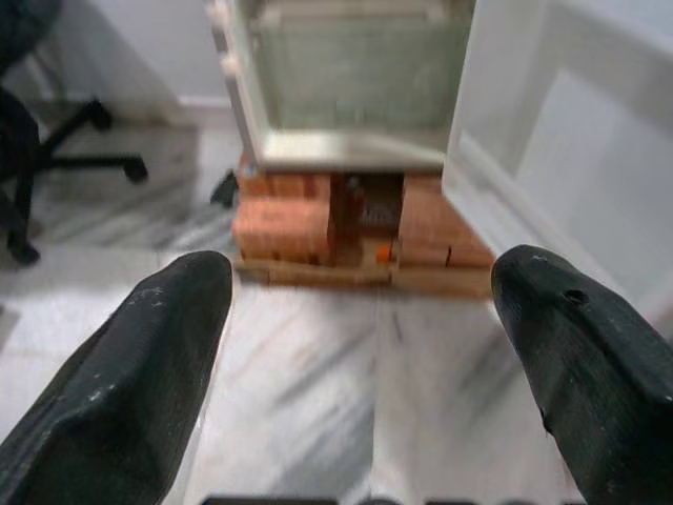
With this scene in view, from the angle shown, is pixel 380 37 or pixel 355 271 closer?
pixel 380 37

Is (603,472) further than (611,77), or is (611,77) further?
(611,77)

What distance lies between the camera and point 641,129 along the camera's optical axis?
1.285ft

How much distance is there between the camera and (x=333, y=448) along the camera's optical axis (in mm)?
742

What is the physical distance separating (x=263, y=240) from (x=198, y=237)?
0.791 feet

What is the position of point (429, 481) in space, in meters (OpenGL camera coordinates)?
(0.149, -0.376, -0.702)

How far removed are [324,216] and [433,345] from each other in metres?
0.343

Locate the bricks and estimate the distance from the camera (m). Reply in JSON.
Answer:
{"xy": [285, 225], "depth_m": 0.894}

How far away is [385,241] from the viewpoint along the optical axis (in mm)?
998

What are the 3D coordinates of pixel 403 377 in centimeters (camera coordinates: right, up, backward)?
(12.2, -23.7, -81.3)

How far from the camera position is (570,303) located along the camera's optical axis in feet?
0.231

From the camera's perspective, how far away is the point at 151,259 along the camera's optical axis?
3.339 feet

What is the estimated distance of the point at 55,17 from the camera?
91.8 centimetres

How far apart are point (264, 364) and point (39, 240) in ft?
2.282

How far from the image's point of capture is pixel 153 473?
6.7 centimetres

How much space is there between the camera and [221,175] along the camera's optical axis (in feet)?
3.893

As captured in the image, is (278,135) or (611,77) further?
(278,135)

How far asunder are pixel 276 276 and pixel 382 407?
35.1 centimetres
